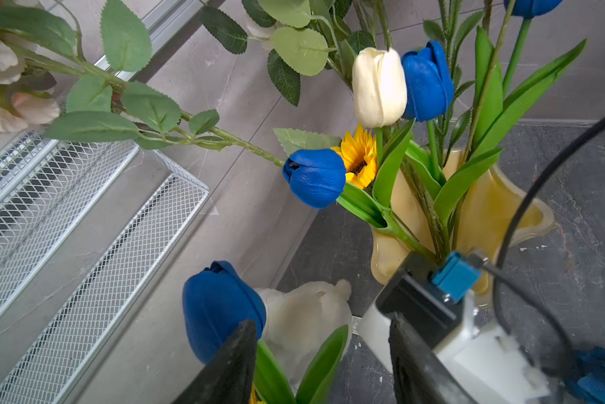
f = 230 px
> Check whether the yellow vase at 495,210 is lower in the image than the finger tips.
No.
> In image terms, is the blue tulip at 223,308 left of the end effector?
yes
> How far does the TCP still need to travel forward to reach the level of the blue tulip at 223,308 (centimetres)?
Around 1.1 centimetres to go.
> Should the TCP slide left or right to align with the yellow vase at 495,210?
I'd say right.
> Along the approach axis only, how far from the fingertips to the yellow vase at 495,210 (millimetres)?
Roughly 107 millimetres ahead of the tips.
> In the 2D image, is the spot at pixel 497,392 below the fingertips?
Yes.
